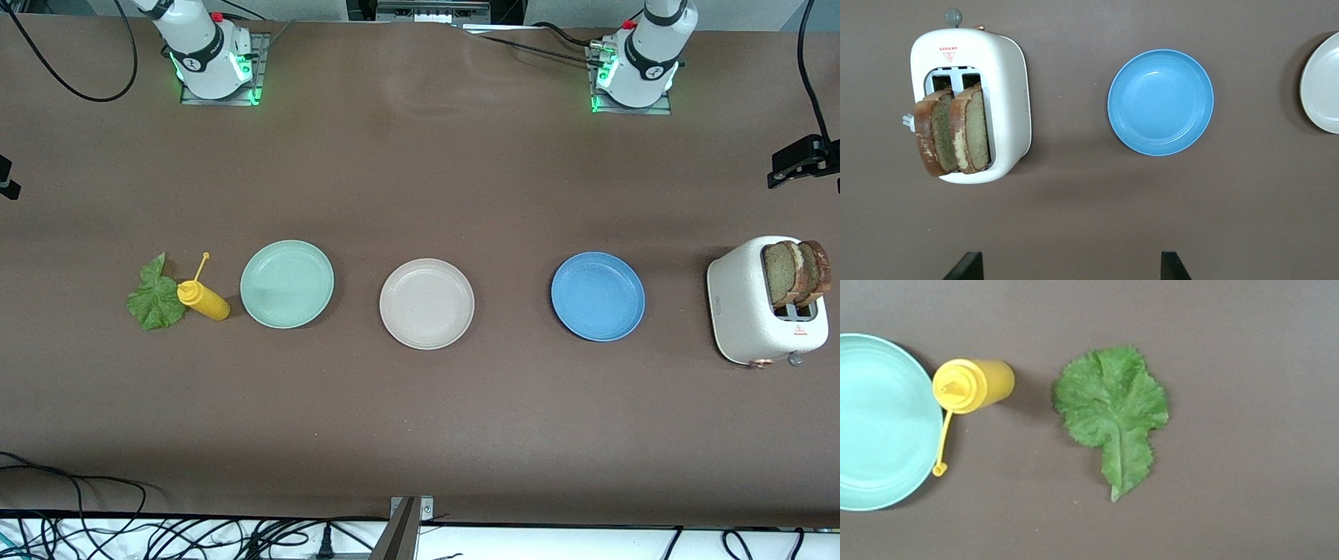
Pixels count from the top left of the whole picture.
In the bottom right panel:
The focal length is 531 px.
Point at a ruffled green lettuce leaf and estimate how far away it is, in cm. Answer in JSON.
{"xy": [1110, 411], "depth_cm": 58.4}
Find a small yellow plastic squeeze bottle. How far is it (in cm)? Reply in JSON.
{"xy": [973, 387], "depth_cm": 44.5}
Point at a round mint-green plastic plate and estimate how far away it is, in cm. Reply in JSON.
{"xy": [854, 421], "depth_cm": 60.1}
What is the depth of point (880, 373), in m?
0.595
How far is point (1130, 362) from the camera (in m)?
0.582
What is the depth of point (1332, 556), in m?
0.599
